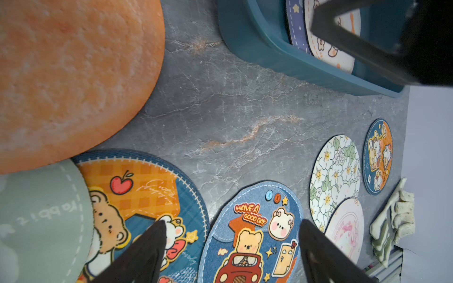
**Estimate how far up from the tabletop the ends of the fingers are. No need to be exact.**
85 mm

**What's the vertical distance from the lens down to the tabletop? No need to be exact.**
165 mm

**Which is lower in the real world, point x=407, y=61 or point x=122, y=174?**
Point x=122, y=174

